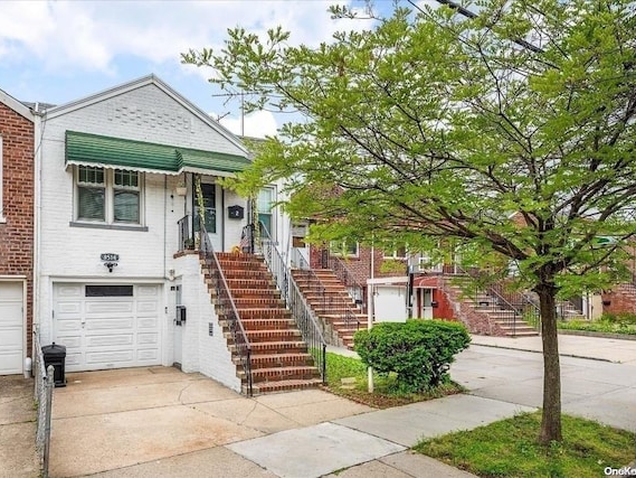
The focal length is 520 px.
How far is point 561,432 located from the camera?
6667 mm

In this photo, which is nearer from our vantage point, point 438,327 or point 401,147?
point 401,147

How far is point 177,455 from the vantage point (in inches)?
245

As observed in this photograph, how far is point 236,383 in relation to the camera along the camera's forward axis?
9854 mm

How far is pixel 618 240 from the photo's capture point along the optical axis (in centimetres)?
526

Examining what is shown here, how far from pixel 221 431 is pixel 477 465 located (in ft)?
11.2

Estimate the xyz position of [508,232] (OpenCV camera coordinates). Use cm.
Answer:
(199, -7, 546)

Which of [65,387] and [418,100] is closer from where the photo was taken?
[418,100]

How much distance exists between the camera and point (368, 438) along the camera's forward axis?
6.78m

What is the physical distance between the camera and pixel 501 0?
5.47 metres

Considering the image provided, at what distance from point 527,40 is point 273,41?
2.83 metres

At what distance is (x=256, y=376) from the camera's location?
32.1ft

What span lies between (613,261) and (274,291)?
8.26 metres

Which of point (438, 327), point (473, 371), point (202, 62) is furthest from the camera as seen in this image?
point (473, 371)

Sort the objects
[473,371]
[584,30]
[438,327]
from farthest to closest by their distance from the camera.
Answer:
[473,371], [438,327], [584,30]

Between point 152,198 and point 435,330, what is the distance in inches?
304

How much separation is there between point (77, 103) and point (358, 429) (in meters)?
9.88

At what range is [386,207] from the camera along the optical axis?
6042mm

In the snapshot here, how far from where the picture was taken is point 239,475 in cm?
554

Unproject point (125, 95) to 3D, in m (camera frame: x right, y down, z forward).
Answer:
(-4.76, -3.55, 12.85)

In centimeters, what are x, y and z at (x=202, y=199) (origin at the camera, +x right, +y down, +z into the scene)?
(-296, -101, 1334)

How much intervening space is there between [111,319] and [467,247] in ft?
30.1
